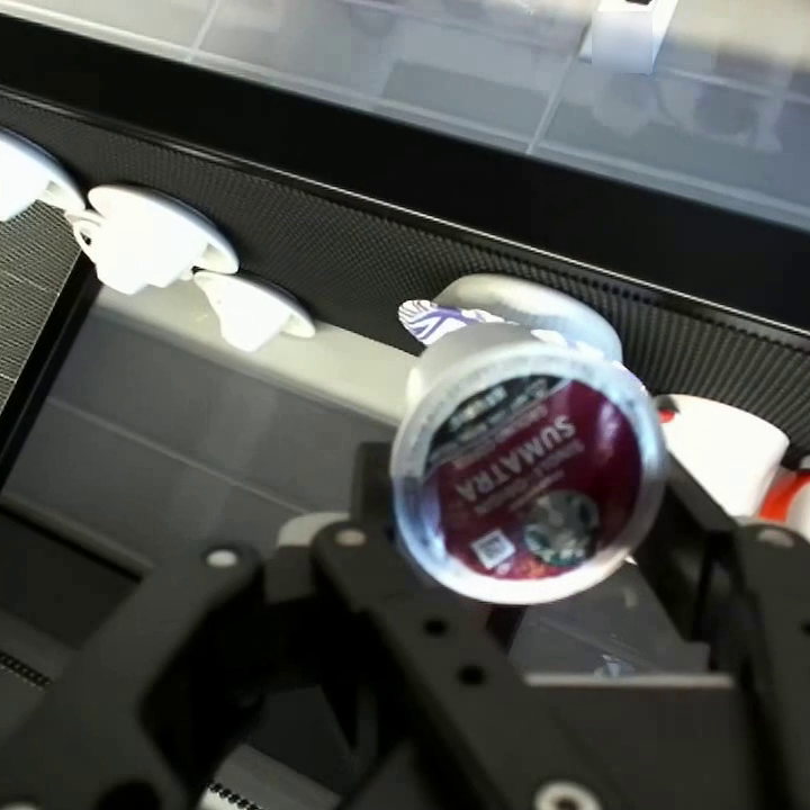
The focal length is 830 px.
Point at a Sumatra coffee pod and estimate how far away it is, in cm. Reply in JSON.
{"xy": [528, 451], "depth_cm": 14.8}
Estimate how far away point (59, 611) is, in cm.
63.4
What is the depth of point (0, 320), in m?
0.80
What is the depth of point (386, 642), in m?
0.09
